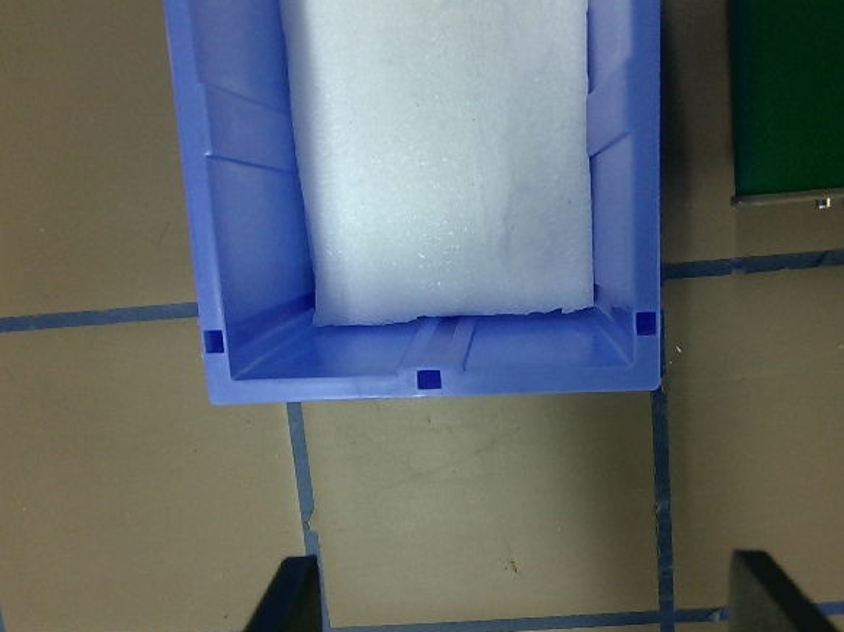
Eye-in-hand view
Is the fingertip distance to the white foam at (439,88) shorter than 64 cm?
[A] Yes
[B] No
[A]
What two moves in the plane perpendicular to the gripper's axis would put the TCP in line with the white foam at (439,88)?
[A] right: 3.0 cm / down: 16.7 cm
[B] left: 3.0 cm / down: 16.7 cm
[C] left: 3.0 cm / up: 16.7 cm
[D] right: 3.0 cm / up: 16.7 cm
[C]
